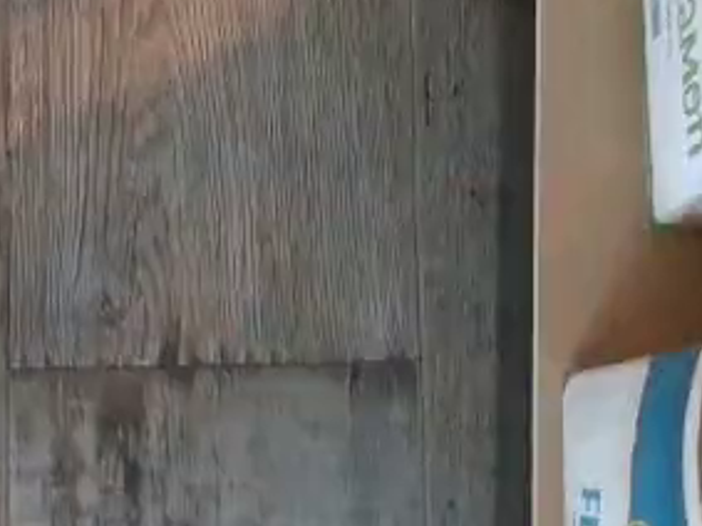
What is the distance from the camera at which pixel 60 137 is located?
0.486 meters

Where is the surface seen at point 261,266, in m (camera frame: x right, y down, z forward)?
(-0.029, 0.001, 0.482)

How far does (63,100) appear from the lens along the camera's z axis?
1.600ft

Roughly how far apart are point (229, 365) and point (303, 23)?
115 mm

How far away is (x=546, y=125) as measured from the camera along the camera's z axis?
411 mm

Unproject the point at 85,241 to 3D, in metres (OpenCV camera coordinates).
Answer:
(-0.086, -0.007, 0.481)

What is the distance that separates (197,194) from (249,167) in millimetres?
19

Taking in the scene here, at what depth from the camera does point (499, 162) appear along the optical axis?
49.0 centimetres

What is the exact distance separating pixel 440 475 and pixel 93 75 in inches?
6.75

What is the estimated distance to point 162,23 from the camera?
0.493 metres

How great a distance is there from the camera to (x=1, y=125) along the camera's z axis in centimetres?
48.6

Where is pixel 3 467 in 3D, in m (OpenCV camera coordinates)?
(-0.111, 0.065, 0.469)

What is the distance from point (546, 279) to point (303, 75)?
12.8 cm

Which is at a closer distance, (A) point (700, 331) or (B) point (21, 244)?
(A) point (700, 331)

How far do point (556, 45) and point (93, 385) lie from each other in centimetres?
17.9

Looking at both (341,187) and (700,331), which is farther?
(341,187)

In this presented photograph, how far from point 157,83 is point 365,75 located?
0.068 meters

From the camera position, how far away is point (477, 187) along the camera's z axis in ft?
1.602

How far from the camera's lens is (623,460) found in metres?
0.326

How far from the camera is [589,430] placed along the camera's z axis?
35.9cm
